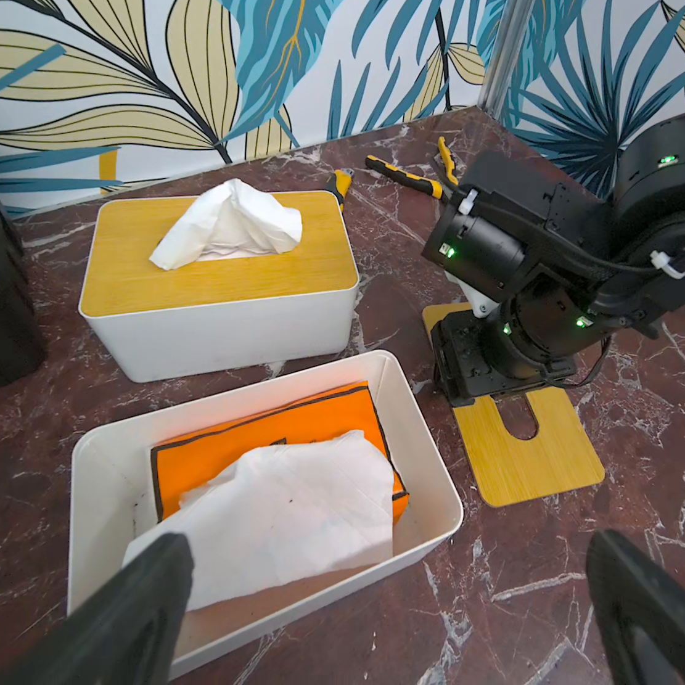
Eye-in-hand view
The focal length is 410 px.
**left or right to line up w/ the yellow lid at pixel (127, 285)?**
left

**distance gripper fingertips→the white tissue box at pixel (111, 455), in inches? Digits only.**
9.7

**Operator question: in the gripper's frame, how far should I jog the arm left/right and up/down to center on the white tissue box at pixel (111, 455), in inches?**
6.9 left, 4.2 down

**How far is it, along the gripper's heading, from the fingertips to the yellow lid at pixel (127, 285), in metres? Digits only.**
0.232

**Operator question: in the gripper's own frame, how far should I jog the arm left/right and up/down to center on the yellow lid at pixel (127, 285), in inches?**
7.9 left, 1.5 down

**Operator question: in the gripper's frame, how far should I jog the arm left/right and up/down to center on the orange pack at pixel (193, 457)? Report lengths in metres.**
0.126 left, 0.112 down

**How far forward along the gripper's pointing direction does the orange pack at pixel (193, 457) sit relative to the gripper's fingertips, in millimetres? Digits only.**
139

